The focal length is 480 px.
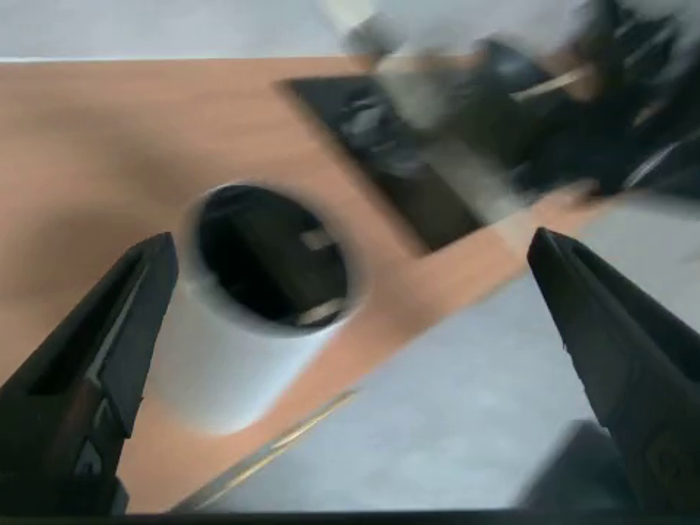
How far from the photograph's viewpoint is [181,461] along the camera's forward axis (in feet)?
1.369

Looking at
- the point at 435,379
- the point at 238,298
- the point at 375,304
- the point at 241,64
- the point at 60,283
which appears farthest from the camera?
the point at 435,379

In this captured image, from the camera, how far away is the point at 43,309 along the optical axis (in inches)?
17.03

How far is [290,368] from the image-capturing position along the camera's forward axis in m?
0.365

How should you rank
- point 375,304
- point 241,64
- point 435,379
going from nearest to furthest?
point 375,304
point 241,64
point 435,379

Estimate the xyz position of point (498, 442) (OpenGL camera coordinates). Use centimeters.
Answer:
(47.9, -58.4, -154.8)

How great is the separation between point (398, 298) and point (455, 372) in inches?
38.68

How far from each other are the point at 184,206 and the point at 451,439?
3.942 feet

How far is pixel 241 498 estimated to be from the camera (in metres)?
1.131

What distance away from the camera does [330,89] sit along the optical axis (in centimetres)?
94.3

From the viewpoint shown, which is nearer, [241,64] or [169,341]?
[169,341]

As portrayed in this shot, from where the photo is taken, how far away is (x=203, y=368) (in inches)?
13.89

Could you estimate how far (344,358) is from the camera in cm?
58.4

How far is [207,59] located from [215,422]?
0.643m

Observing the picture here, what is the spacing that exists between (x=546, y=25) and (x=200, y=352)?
1.432m

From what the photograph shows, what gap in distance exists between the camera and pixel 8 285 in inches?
16.91

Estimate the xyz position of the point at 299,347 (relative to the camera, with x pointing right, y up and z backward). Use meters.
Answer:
(-0.036, -0.061, -0.337)

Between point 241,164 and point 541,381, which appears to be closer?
point 241,164

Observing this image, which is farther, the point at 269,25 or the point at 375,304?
the point at 269,25

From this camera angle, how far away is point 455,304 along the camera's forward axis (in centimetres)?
76.1

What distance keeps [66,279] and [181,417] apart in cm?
18.7

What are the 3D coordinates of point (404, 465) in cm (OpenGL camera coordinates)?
(15.7, -58.9, -136.9)

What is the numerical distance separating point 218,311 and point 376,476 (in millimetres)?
1176
